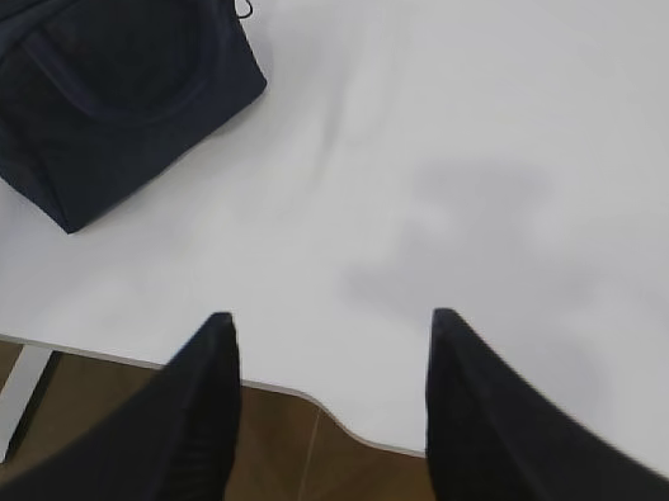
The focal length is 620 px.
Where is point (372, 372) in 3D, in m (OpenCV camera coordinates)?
(0.028, 0.088, 0.455)

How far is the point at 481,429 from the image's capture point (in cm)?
8.6

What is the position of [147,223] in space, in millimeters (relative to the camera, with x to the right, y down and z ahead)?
(-159, -23, 530)

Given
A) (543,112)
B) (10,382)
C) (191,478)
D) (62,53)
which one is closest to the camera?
(191,478)

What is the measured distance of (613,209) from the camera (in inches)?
20.19

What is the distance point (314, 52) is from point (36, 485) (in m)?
0.600

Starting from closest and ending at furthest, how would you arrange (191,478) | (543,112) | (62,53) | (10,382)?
(191,478)
(62,53)
(543,112)
(10,382)

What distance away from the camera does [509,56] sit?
23.92 inches

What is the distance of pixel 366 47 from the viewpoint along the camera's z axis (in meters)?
0.624

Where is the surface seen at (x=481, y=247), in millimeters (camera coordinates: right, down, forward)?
(118, -2, 501)

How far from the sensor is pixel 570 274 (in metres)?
0.485

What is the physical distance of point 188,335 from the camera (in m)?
0.478

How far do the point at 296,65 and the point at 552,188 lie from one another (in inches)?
10.81

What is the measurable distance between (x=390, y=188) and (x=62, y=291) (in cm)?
28.0

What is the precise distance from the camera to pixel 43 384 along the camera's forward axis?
1.258m

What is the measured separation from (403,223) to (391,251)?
0.093ft

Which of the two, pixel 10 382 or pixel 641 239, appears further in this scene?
pixel 10 382

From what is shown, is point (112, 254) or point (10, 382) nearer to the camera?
point (112, 254)

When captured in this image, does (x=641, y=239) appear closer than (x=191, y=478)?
No

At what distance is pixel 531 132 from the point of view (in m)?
0.558

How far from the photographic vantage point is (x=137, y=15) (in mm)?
435

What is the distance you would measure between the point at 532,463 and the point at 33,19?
0.426m

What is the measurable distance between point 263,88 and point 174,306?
234 millimetres
